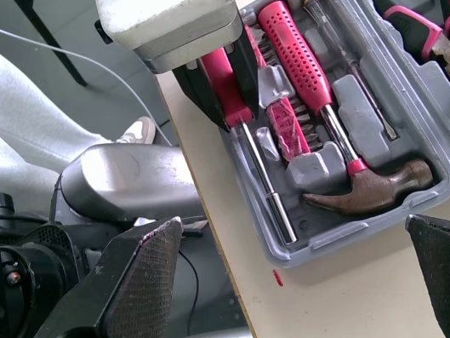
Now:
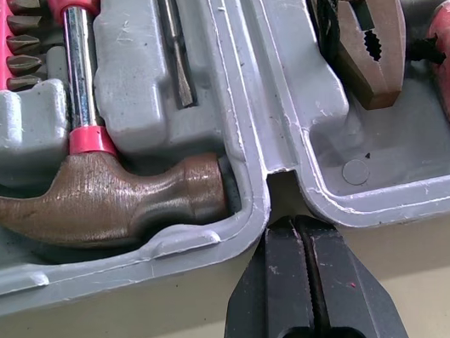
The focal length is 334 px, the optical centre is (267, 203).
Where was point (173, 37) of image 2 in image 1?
[377, 108]
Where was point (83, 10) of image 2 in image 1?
[329, 106]
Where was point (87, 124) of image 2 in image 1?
[353, 158]
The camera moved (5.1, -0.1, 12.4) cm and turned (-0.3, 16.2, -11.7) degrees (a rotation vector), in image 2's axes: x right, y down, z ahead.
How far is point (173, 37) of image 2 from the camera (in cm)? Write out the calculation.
Same point in image 1: (377, 108)
Lens distortion: small
Corrected for the turn = (377, 108) rotated by (0.3, -16.2, 11.7) degrees = (295, 125)
Parallax in x = 295 − 173 = 122 px
Pixels from centre = 295 − 267 = 28 px
Depth = (focal length × move right − pixels from centre × move ahead) ÷ parallax = (334 × 5.1 − 28 × 12.4) ÷ 122 = (1703.4 − 347.2) ÷ 122 = 1356.2 ÷ 122 = 11.1 cm
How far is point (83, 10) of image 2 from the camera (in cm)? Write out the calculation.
Same point in image 1: (329, 106)
Lens distortion: small
Corrected for the turn = (329, 106) rotated by (0.3, -16.2, 11.7) degrees = (253, 111)
Parallax in x = 253 − 83 = 170 px
Pixels from centre = 253 − 267 = -14 px
Depth = (focal length × move right − pixels from centre × move ahead) ÷ parallax = (334 × 5.1 − (-14) × 12.4) ÷ 170 = (1703.4 − (-173.6)) ÷ 170 = 1877 ÷ 170 = 11.0 cm
